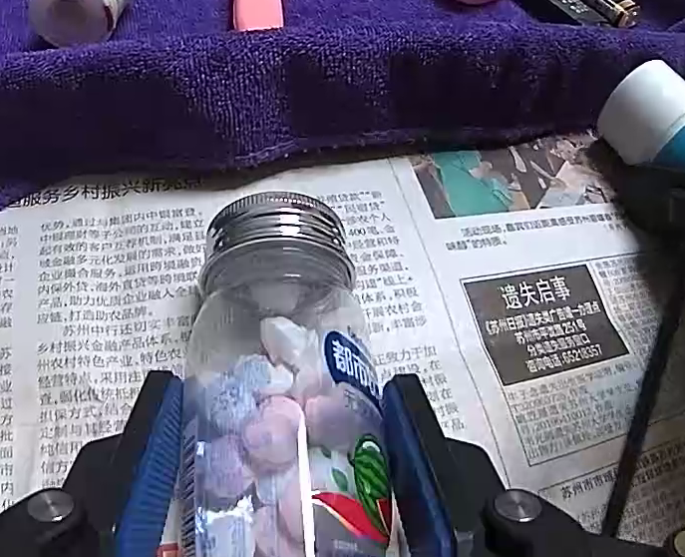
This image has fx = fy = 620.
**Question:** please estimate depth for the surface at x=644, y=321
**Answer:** 6.4 in.

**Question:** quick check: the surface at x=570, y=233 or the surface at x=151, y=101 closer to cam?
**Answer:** The surface at x=151, y=101.

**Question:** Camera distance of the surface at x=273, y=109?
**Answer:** 6.0 in.

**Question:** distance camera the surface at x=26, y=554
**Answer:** 2.6 in.

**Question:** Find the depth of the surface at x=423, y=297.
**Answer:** 6.0 in.

